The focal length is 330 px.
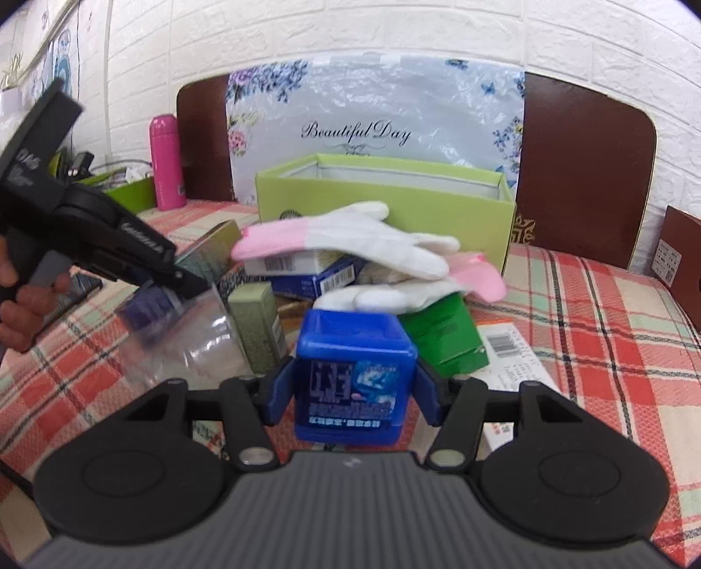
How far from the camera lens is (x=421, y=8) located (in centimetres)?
33.0

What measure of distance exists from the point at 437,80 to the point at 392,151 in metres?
0.123

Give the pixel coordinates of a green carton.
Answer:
(442, 338)

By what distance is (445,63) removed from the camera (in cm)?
34.6

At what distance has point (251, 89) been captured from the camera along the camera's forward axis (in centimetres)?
45.8

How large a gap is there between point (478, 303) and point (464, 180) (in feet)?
0.648

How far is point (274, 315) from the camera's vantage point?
200 mm

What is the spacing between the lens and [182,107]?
53.5cm

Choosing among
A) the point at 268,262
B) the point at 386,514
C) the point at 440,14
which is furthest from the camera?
the point at 440,14

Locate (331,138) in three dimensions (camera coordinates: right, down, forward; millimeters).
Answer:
(-30, -220, 456)

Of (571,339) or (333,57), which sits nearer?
(571,339)

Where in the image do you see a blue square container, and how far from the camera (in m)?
[355,372], 0.113 m

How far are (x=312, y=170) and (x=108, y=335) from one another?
1.149 ft

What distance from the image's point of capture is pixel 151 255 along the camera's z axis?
0.513 feet

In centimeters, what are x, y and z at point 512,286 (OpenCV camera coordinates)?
(16.8, 0.1, 31.2)

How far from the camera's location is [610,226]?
347 millimetres

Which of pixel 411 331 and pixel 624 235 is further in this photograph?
pixel 624 235

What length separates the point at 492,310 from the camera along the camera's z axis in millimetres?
279

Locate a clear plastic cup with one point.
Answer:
[192, 345]

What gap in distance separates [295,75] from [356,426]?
49.4 centimetres
